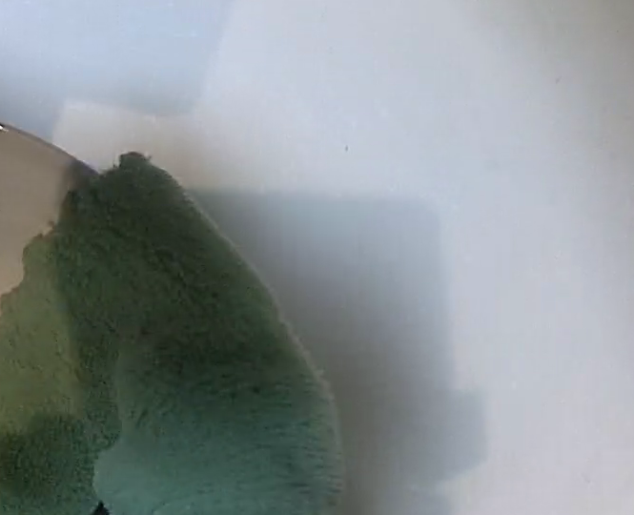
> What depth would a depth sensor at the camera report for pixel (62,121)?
20.3 centimeters
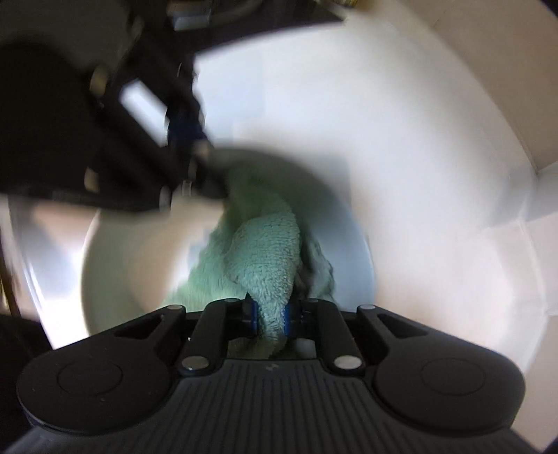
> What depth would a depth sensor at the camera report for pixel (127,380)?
3.9 centimeters
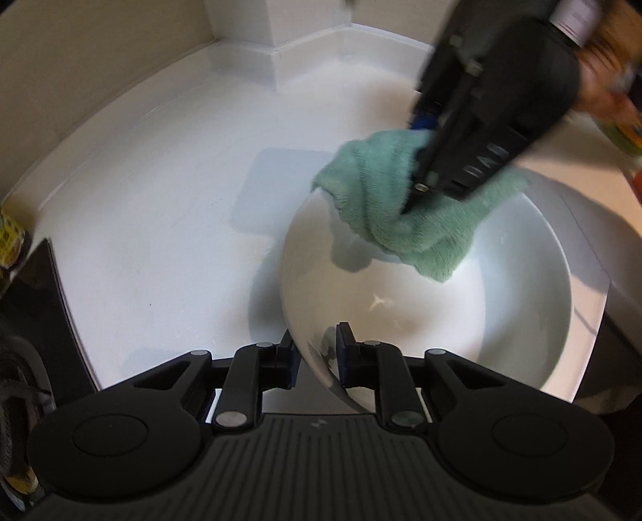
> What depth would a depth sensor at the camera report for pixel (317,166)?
27.7 centimeters
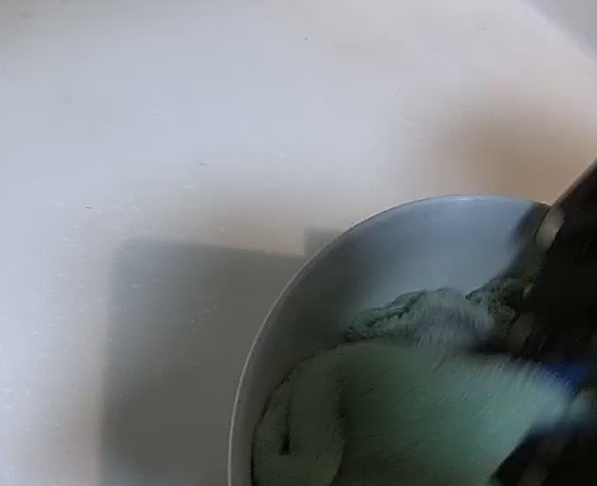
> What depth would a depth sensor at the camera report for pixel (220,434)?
18.1 centimeters
